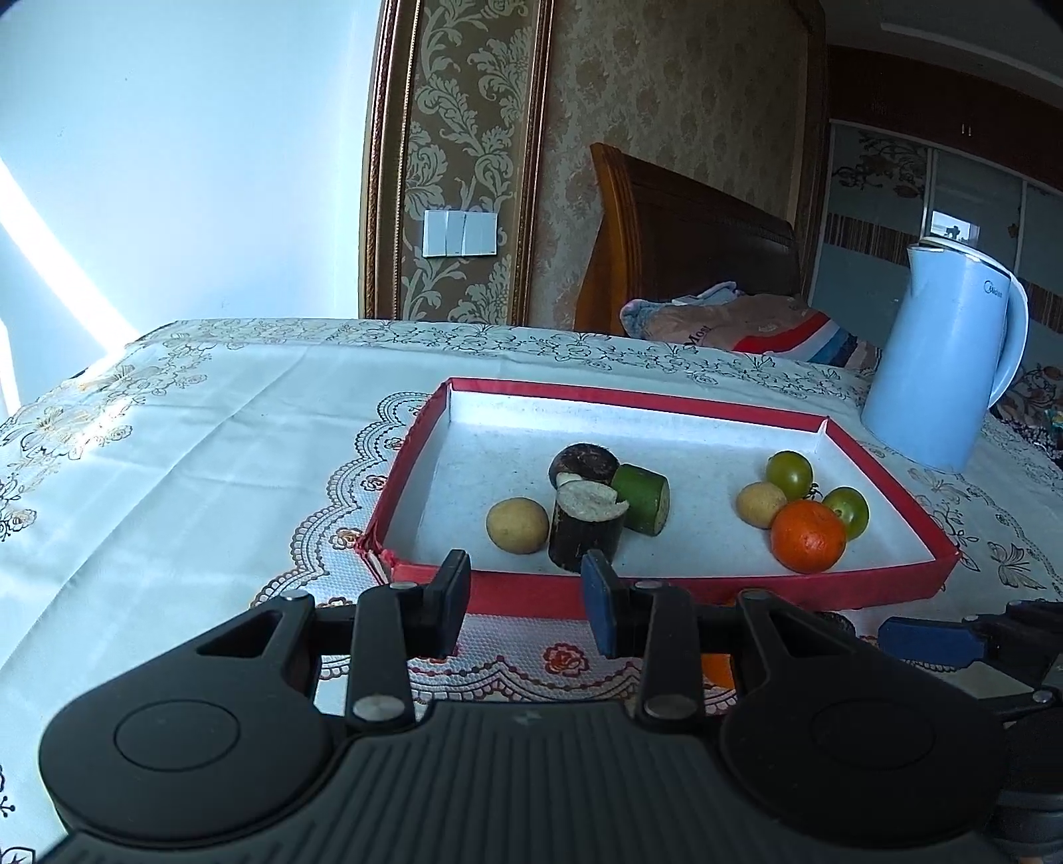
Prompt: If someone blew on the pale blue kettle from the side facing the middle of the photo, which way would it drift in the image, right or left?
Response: right

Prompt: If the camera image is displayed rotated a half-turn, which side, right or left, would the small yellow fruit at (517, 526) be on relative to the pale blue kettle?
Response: right

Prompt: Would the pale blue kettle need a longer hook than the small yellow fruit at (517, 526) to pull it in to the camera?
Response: yes

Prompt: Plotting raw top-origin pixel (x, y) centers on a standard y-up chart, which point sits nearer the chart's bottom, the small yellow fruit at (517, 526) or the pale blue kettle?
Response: the pale blue kettle

